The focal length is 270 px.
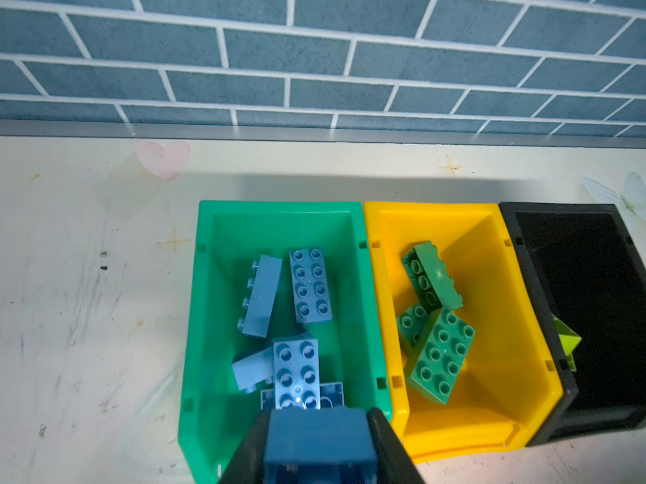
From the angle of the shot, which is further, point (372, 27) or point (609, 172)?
point (609, 172)

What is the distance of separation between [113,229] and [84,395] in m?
0.136

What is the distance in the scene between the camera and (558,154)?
396mm

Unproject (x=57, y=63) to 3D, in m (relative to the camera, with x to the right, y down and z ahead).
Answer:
(-0.250, -0.157, 0.265)

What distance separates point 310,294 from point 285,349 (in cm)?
6.4

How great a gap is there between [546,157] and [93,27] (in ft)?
1.731

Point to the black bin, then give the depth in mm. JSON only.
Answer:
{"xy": [560, 208], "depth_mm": 247}

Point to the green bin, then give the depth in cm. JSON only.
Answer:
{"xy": [275, 205], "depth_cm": 20.2}

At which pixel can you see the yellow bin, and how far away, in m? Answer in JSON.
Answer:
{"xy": [431, 208], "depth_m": 0.223}

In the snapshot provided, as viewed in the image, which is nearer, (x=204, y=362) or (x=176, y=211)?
(x=204, y=362)

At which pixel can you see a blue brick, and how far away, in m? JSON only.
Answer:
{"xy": [319, 448], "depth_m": 0.068}

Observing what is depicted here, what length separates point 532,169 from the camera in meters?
0.376

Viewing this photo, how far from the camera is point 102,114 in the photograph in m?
0.315

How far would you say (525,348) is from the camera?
19.8 centimetres

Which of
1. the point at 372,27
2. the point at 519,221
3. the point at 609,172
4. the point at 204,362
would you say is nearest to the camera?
the point at 204,362

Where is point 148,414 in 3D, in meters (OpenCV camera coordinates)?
(-0.139, 0.128, 0.204)

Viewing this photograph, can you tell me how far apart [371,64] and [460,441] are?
1.098 ft

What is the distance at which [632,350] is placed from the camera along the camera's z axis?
9.15 inches

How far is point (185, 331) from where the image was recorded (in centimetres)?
23.2

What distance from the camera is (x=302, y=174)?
0.316 meters

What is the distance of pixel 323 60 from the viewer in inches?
11.57
